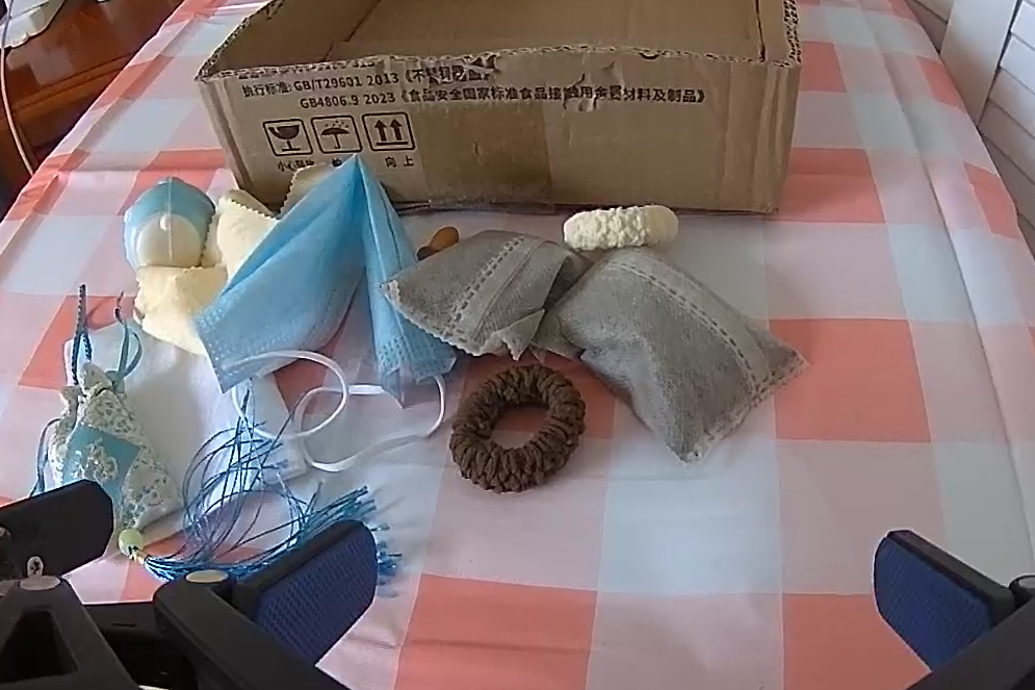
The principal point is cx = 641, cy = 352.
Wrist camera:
Determine the vector, in cm, from the camera's origin to the blue face mask, with components along x right, y down, z forward.
Answer:
(-10.3, -4.2, 26.5)
where is the brown scrunchie relative to the camera? answer as x, y, z in cm, using x right, y down, z forward.
Answer:
(-4.1, 3.6, 24.2)
